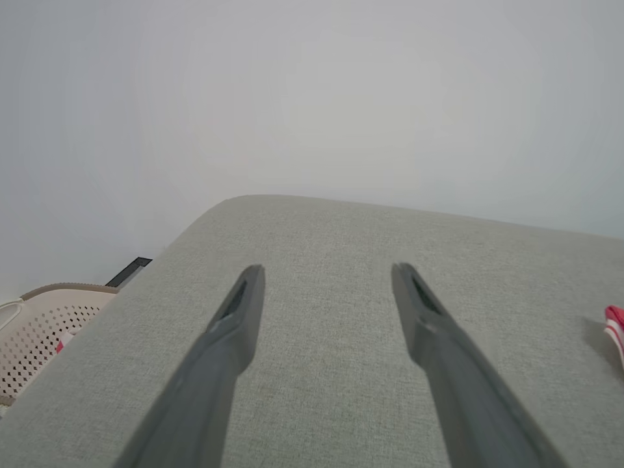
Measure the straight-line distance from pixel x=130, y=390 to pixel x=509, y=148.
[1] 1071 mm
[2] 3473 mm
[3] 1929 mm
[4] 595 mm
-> 4
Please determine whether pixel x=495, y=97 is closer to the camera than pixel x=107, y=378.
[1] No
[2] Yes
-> 1
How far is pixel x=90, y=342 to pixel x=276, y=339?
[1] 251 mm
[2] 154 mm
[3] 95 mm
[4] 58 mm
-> 2
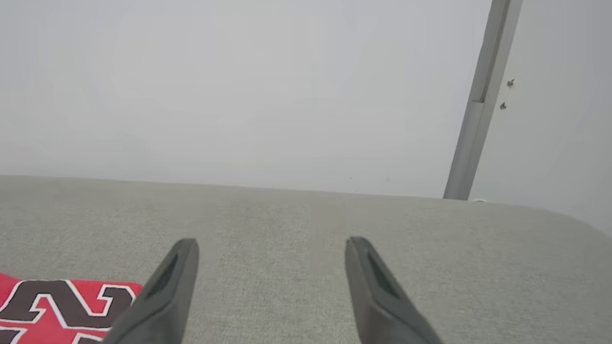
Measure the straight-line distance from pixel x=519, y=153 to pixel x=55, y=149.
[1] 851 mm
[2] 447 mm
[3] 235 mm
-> 1
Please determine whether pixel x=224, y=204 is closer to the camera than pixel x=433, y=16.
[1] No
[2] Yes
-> 2
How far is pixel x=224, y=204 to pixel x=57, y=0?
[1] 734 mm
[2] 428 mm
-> 2
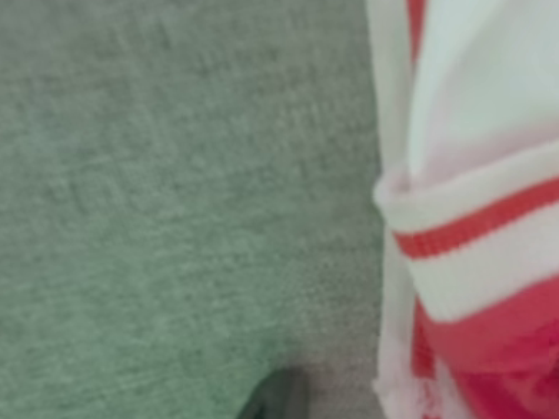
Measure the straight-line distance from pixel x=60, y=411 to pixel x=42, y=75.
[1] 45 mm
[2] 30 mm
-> 1
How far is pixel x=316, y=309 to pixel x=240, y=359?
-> 13 mm
